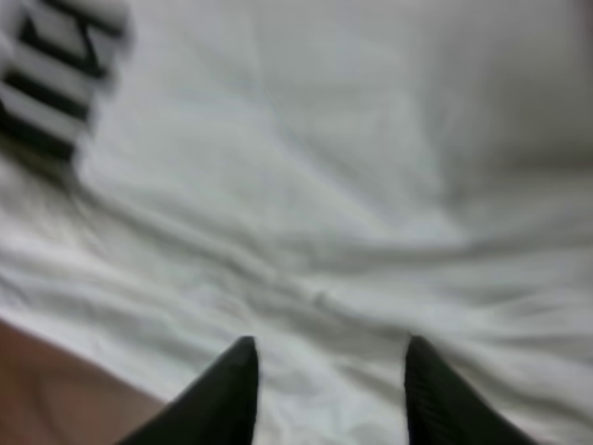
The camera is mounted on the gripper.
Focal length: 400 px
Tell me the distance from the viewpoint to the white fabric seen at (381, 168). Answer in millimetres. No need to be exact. 229 mm.
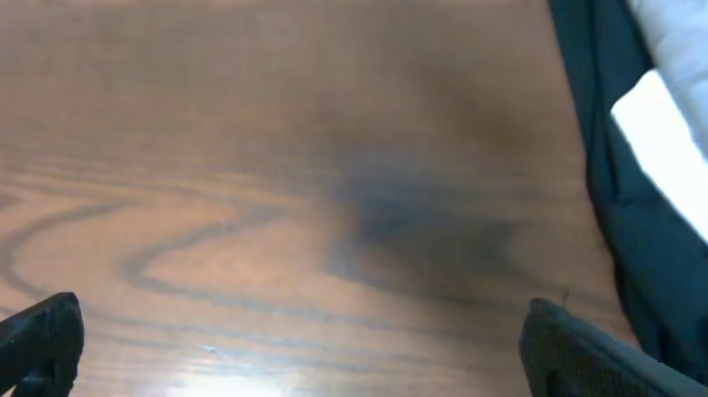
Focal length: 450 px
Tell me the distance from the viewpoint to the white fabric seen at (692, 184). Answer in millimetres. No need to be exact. 246 mm.
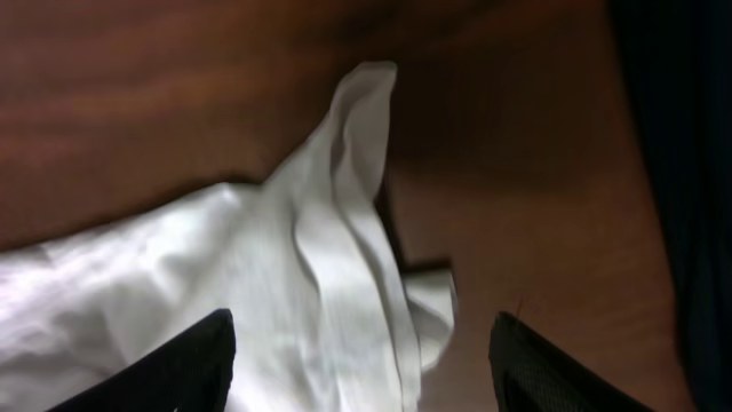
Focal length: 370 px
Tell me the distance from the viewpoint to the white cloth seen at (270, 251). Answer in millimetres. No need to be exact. 172 mm.
